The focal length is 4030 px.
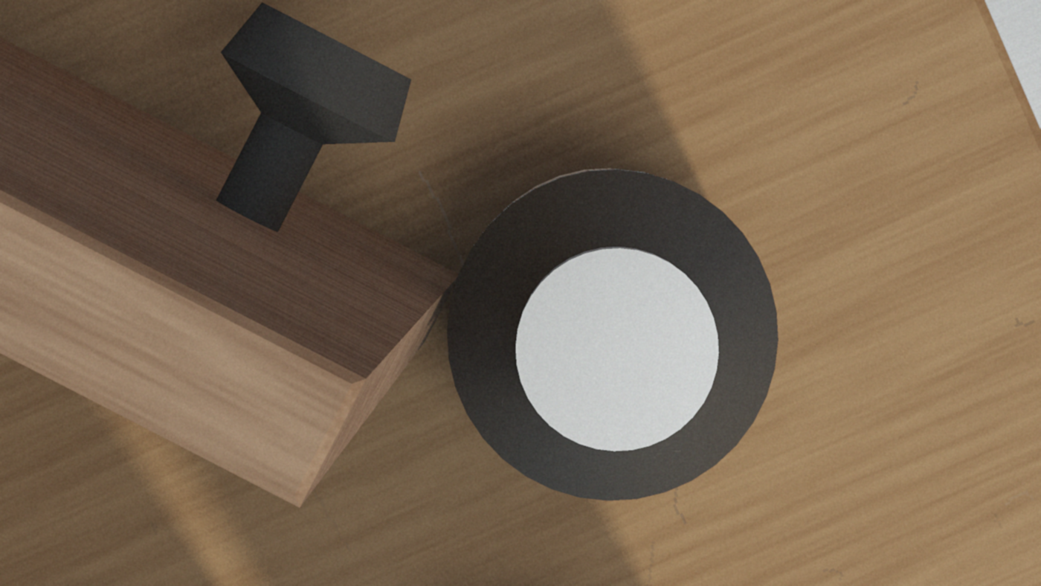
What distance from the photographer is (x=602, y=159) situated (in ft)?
2.492

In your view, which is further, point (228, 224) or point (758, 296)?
point (758, 296)

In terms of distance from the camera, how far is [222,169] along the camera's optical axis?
0.685 meters

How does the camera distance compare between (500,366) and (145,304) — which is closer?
(145,304)

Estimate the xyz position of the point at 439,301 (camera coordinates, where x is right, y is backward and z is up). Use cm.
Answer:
(-1.3, -66.4, -0.1)

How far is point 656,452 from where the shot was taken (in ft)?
2.061

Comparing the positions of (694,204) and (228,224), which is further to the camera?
(694,204)

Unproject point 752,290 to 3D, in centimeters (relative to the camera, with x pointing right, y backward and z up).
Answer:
(3.7, -63.8, 0.0)

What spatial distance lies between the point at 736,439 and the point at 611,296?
0.189ft

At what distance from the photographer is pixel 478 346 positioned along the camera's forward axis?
634 mm

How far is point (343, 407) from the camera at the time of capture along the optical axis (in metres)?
0.388

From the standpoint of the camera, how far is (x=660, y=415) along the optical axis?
1.959ft

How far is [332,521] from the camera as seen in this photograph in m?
0.762

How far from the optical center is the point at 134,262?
1.273 ft

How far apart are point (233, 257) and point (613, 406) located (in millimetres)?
140

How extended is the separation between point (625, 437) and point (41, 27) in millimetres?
207

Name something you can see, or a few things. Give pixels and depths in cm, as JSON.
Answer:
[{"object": "bottle", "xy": [612, 335], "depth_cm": 59.7}]
